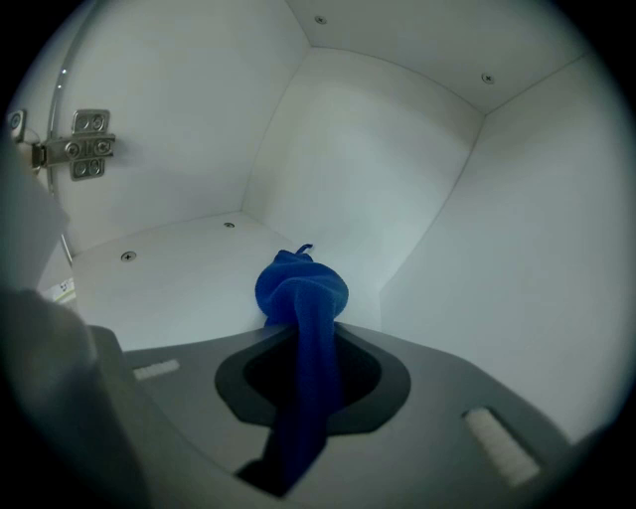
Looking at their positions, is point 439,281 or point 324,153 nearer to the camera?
point 439,281

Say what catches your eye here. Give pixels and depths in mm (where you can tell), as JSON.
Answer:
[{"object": "white shelf", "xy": [168, 267]}, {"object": "blue cloth", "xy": [299, 287], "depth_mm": 108}]

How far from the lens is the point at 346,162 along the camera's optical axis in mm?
176

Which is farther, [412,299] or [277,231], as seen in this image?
[277,231]

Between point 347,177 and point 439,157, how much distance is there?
12.2cm

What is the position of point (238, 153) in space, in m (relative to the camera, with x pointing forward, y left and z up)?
(0.172, 0.110, 0.135)

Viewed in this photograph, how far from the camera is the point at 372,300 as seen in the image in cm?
19.8

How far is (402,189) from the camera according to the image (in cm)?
16.6

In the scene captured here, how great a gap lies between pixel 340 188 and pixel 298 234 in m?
0.092

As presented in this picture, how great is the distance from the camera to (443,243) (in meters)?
0.133

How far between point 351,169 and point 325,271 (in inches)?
5.33

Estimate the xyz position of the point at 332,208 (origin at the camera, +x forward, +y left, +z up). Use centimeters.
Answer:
(20.1, -1.9, 5.9)

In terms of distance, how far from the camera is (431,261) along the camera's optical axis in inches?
5.50

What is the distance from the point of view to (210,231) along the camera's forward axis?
0.164 meters

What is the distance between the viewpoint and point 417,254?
0.172 m

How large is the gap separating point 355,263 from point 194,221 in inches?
9.15

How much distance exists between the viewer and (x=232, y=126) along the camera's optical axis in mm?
136

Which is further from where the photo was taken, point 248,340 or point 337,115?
point 337,115
